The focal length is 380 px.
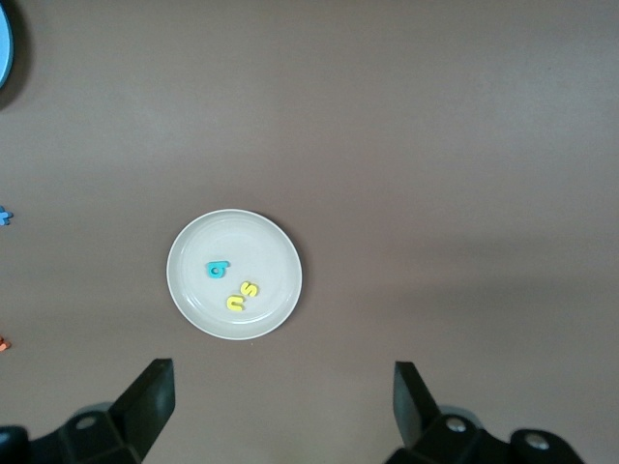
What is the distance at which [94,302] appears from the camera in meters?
0.584

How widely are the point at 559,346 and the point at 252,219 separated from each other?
50.9 cm

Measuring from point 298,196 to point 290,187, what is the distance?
0.018 metres

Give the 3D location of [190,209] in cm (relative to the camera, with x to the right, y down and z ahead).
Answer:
(-18.0, -3.6, 55.3)

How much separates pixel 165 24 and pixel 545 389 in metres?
0.784

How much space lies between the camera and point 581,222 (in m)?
0.540

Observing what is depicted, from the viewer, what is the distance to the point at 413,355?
584 mm

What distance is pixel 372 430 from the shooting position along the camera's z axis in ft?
2.002

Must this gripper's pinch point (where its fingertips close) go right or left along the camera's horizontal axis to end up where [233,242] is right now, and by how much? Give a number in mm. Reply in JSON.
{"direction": "left", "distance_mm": 105}

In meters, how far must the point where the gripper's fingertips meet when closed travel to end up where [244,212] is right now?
0.385

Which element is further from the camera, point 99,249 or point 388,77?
point 99,249

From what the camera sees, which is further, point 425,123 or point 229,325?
point 229,325

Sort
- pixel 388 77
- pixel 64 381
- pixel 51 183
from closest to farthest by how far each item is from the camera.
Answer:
pixel 388 77 → pixel 51 183 → pixel 64 381

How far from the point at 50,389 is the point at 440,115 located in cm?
74.9

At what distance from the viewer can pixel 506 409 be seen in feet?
1.955

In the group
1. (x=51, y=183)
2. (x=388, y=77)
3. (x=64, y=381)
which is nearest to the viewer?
(x=388, y=77)

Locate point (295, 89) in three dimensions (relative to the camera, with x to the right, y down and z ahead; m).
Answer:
(-0.023, -0.200, 0.518)

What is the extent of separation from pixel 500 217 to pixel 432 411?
0.495 m

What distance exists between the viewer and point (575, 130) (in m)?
0.517

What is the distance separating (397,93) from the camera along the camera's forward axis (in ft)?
1.690

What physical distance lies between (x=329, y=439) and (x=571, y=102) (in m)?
0.625

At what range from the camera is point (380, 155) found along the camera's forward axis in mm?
531

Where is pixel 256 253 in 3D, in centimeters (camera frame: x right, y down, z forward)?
(-8.2, 3.0, 55.8)

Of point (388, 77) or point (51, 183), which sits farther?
point (51, 183)

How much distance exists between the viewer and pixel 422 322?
57.4cm

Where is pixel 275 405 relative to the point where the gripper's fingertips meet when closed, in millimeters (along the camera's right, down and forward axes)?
(-49, 221, 443)

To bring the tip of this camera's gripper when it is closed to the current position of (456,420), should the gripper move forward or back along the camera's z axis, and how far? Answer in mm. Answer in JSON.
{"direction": "back", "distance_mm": 60}
